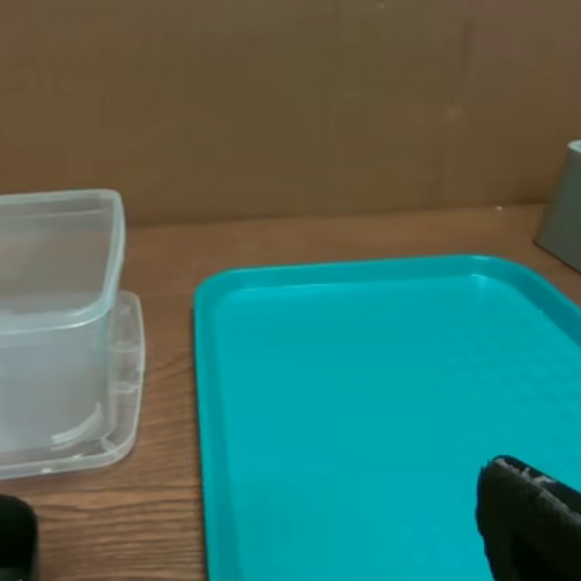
Query: Is the teal tray located at x=392, y=370 less than 200 millimetres away from the gripper tips or not? Return a boolean.
Result: false
